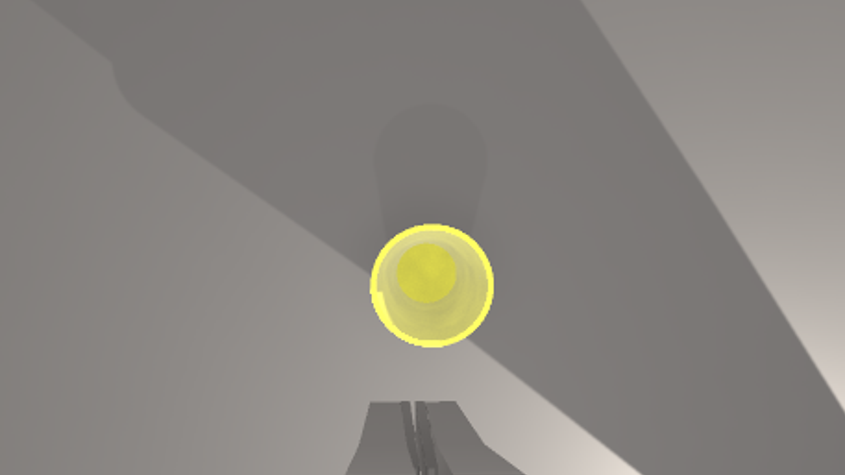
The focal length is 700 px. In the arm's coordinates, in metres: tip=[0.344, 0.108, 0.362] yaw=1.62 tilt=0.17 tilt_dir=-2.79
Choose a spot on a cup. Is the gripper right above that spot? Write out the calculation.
Cup: pixel (431, 285)
Spot straight below the gripper: (407, 290)
Error right in the image ≈ 0.016 m
Error up in the image ≈ 0.003 m
Image right, in the arm's axes = (cos(yaw), sin(yaw)) = (cos(1.62), sin(1.62)) = (-0.049, 0.999)
Image up, in the arm's axes = (-sin(yaw), cos(yaw)) = (-0.999, -0.049)
Move = error right × image right + error up × image up = 0.016 × (-0.049, 0.999) + 0.003 × (-0.999, -0.049) = (-0.004, 0.016) m
Target = tip + move = (0.344, 0.108) + (-0.004, 0.016) = (0.340, 0.124) m
Length of the move = √((-0.004)² + 0.016²) = 0.016 m
Lined up (within 0.02 m)? 0.016 < 0.02, so yes
